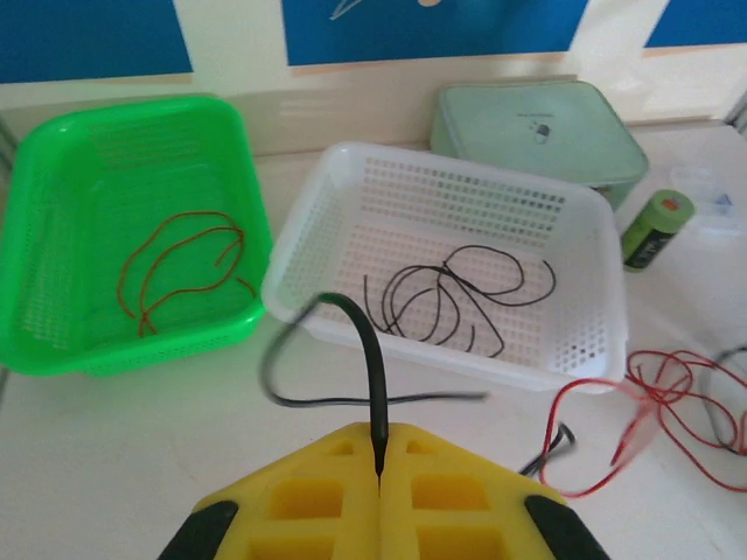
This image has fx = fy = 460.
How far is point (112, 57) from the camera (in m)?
0.566
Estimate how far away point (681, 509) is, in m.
0.442
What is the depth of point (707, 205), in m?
0.669
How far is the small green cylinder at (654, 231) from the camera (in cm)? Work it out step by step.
Actual size: about 4.6 cm
Edges: (637, 217), (667, 243)
Size in pixels = sqrt((667 - 637)^2 + (243 - 217)^2) = 40 px
Depth = focal length * actual size / size in pixels = 460 * 4.6 / 40 = 52.9 cm
